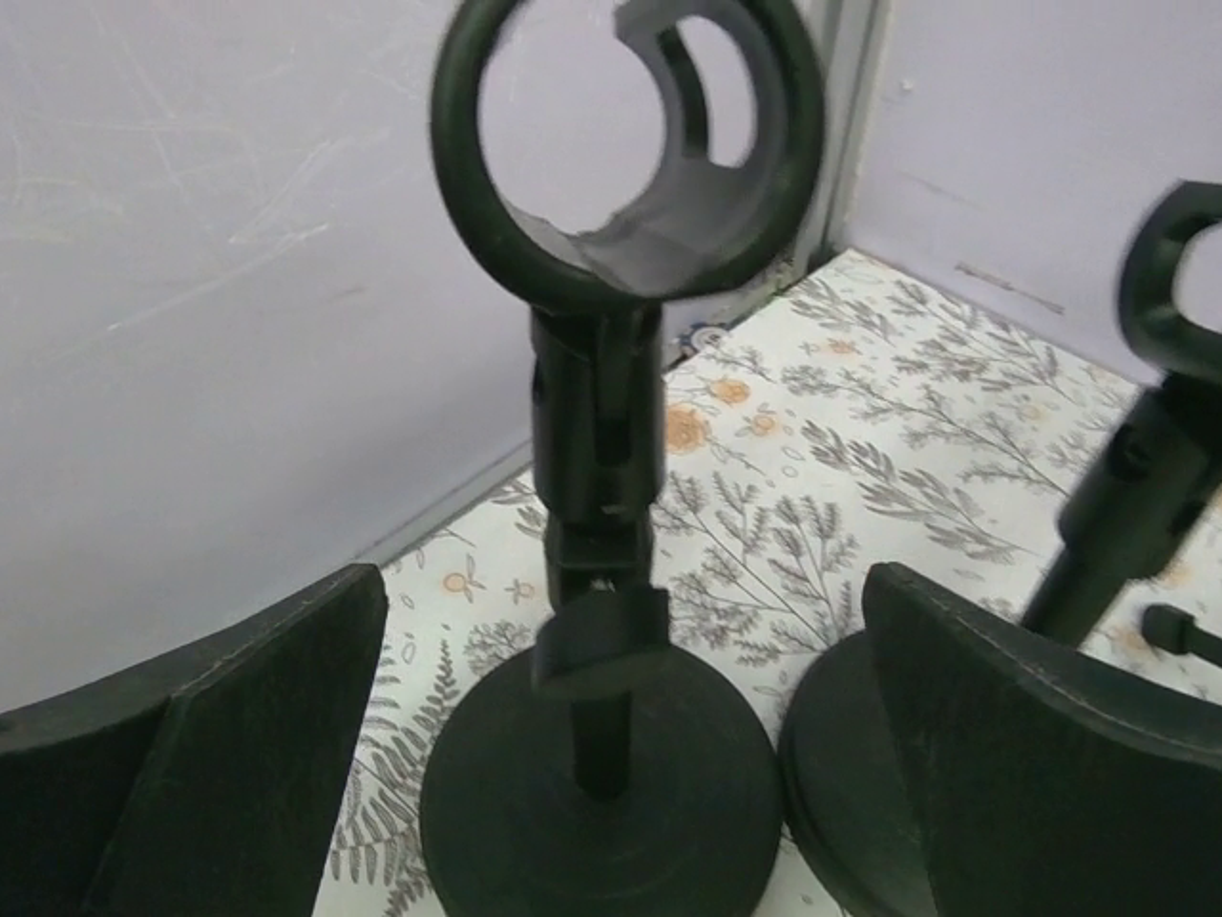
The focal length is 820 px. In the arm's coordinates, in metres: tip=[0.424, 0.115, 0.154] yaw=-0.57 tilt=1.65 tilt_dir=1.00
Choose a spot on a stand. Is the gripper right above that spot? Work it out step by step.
Stand: at (600, 810)
Going straight down, the gripper lands at: (629, 570)
Error right in the image ≈ -0.005 m
Error up in the image ≈ 0.005 m, after correcting for the viewing angle (in raw pixels, the point is below the landing spot)
Image right, in the arm's axes = (cos(yaw), sin(yaw)) = (cos(-0.57), sin(-0.57)) = (0.842, -0.540)
Image up, in the arm's axes = (-sin(yaw), cos(yaw)) = (0.540, 0.842)
Move = error right * image right + error up * image up = -0.005 * (0.842, -0.540) + 0.005 * (0.540, 0.842) = (-0.002, 0.007) m
New position = tip + move = (0.424, 0.115) + (-0.002, 0.007) = (0.422, 0.122) m
Distance to move = sqrt((-0.002)^2 + 0.007^2) = 0.007 m
Lined up (within 0.02 m)? 0.007 < 0.02, so yes
